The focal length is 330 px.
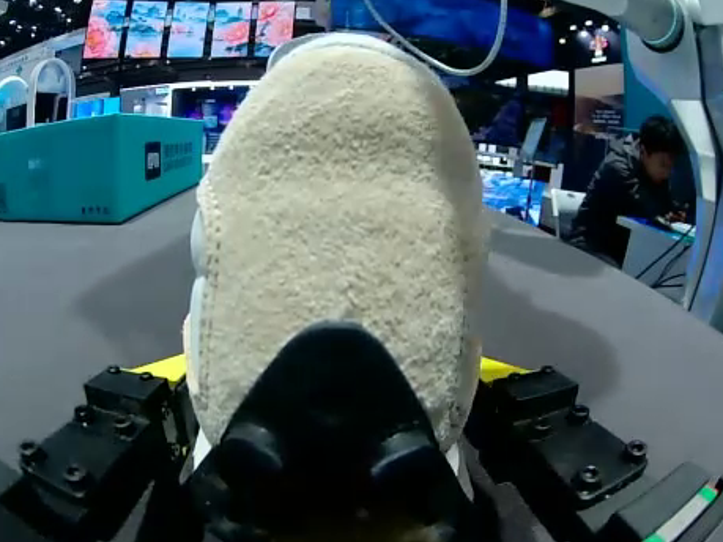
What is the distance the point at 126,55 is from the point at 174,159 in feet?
18.77

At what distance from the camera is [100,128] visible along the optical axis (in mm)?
280

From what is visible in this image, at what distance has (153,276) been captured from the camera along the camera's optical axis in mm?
227

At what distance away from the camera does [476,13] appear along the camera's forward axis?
6.959 ft

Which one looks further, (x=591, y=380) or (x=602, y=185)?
(x=602, y=185)

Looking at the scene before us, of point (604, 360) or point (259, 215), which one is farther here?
point (604, 360)

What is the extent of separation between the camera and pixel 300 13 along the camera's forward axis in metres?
4.18

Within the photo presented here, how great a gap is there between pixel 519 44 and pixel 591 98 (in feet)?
7.49

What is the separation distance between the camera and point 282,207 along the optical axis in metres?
0.06

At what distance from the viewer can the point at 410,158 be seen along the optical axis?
0.06m

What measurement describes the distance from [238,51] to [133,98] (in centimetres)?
195.3

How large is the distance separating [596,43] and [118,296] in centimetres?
589.9

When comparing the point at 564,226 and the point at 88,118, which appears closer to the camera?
the point at 88,118

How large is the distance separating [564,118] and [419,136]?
5.72 meters

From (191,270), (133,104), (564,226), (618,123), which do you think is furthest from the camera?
(133,104)

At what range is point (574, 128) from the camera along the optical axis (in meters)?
4.09

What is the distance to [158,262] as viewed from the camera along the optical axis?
9.91 inches

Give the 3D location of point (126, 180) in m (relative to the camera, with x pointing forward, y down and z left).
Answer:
(0.334, -0.107, 0.296)

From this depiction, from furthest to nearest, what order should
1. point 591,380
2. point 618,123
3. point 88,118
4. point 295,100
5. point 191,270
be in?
point 618,123, point 88,118, point 191,270, point 591,380, point 295,100

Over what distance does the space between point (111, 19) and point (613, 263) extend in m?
6.90

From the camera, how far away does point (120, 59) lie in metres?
3.57

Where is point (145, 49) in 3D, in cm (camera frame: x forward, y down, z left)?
(367.5, -351.8, 352.1)

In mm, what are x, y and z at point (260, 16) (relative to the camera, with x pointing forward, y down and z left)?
(4020, -4046, 1596)
